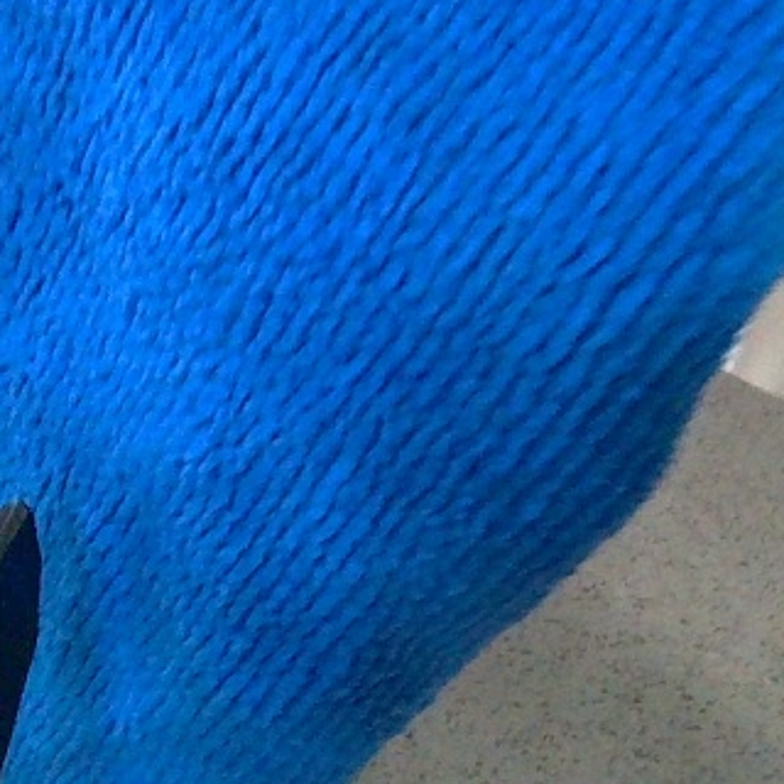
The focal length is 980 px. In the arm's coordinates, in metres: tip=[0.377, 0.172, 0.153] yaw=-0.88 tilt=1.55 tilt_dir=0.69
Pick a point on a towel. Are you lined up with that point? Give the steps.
Towel: at (376, 207)
Going straight down, the gripper lands at: (427, 534)
Gap right in the image ≈ -0.008 m
Gap up in the image ≈ 0.003 m
Image right, in the arm's axes = (cos(yaw), sin(yaw)) = (cos(-0.88), sin(-0.88)) = (0.637, -0.771)
Image up, in the arm's axes = (-sin(yaw), cos(yaw)) = (0.771, 0.637)
Move = gap right × image right + gap up × image up = -0.008 × (0.637, -0.771) + 0.003 × (0.771, 0.637) = (-0.003, 0.008) m
New position = tip + move = (0.377, 0.172) + (-0.003, 0.008) = (0.374, 0.180) m
Distance to move = √((-0.003)² + 0.008²) = 0.009 m
Lined up (within 0.02 m)? 0.009 < 0.02, so yes
